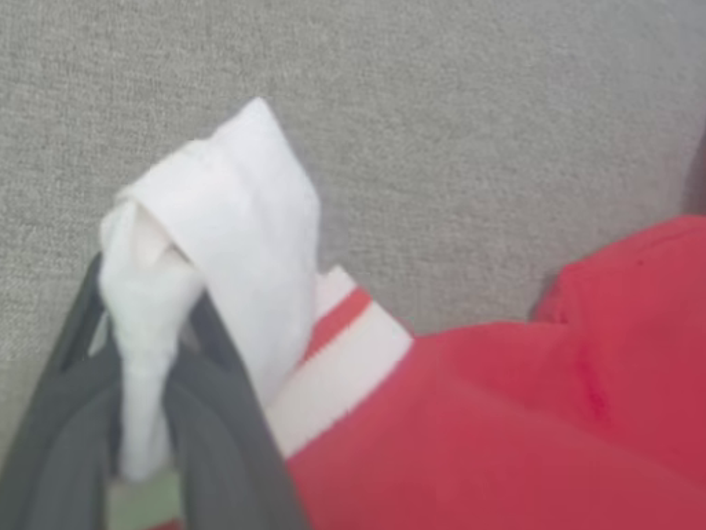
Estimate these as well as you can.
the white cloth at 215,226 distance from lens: 8.8 cm
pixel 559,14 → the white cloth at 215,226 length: 27.5 cm
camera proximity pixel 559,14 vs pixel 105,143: Pixel 105,143
